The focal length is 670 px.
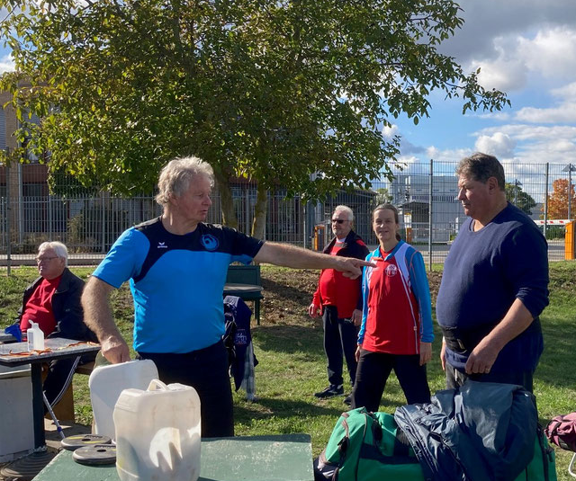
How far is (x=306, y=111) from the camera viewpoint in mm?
10537

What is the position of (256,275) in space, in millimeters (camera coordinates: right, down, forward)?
(-505, 555, 10617)

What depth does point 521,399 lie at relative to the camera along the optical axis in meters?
3.02

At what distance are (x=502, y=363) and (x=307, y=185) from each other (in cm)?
723

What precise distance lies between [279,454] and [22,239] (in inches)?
553

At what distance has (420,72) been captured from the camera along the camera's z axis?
36.4ft

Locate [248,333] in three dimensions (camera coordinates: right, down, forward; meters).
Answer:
(-0.38, 0.90, 6.49)

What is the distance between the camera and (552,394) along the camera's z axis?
6738 mm

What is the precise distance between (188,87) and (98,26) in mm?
1590

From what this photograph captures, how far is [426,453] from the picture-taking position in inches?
114

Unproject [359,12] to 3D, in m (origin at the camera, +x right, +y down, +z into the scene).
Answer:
(1.16, -3.70, 10.88)

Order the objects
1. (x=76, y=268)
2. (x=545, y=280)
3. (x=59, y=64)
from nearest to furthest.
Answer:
(x=545, y=280), (x=59, y=64), (x=76, y=268)

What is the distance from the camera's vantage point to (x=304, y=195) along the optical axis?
10828mm

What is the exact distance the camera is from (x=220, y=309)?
3.60 m

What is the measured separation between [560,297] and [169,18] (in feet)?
30.3

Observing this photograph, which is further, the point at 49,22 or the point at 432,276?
the point at 432,276

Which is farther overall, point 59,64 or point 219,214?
point 219,214

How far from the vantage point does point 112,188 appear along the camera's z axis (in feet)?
34.9

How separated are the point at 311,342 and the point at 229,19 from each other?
16.2ft

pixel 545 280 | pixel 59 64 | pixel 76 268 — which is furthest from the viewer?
pixel 76 268

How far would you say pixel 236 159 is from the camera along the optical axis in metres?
10.1

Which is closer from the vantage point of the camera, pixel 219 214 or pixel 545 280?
pixel 545 280

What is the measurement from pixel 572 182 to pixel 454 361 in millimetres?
13494
